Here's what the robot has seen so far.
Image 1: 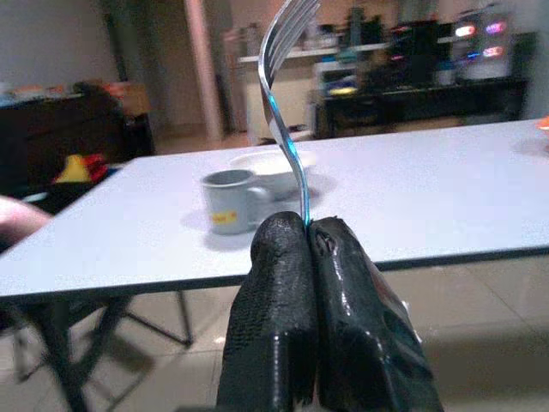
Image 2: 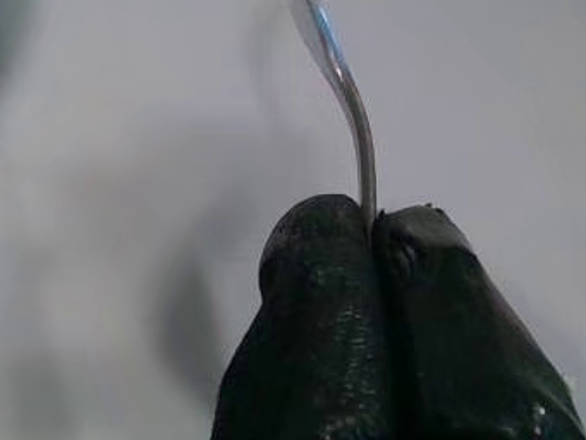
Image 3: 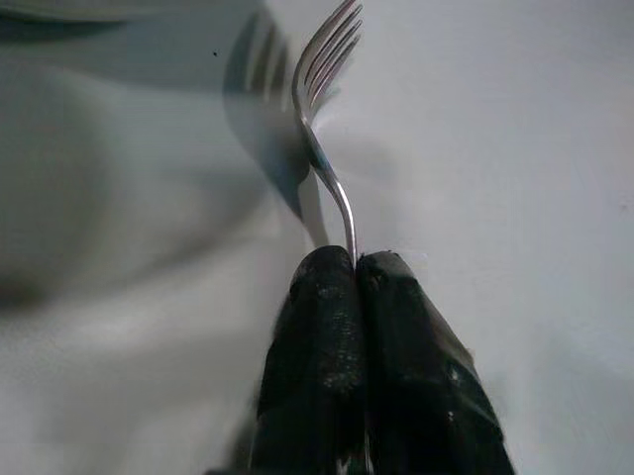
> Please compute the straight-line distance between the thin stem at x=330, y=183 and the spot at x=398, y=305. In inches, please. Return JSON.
{"estimate_in": 1.8}
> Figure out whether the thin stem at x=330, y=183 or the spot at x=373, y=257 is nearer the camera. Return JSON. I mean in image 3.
{"estimate": "spot at x=373, y=257"}
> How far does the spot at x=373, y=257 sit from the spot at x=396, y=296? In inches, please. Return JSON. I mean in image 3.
{"estimate_in": 0.6}
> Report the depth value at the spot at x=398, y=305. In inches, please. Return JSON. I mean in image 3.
{"estimate_in": 2.8}
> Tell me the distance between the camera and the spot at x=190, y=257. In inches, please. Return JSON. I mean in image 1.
{"estimate_in": 17.7}
